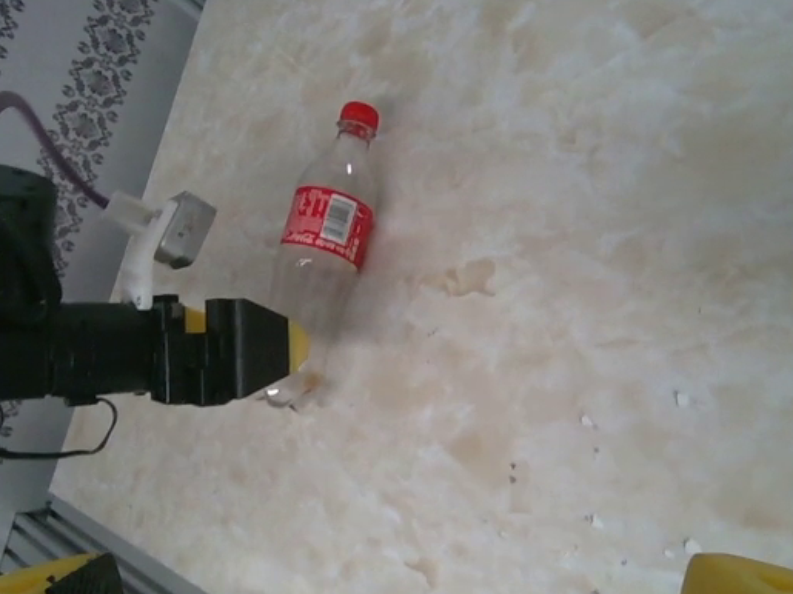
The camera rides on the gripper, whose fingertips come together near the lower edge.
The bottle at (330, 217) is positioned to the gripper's left.
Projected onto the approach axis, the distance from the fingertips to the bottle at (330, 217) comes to 0.365 m.
